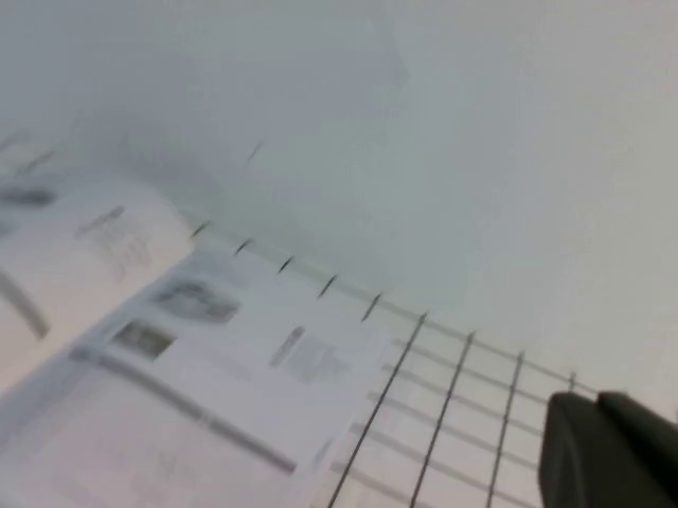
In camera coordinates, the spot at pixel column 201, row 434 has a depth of 43 cm.
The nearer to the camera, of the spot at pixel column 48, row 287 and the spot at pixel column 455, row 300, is the spot at pixel column 48, row 287.
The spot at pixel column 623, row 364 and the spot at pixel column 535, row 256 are 12 cm apart.
